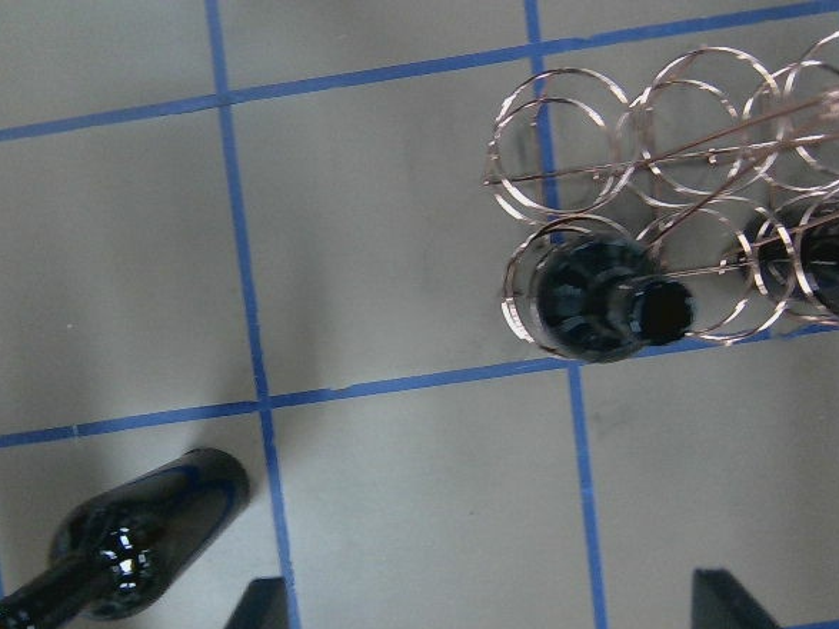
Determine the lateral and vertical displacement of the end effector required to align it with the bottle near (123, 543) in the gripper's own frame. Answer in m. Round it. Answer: Left by 0.18 meters, down by 0.07 meters
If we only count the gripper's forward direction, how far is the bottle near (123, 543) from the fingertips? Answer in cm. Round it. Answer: 19 centimeters
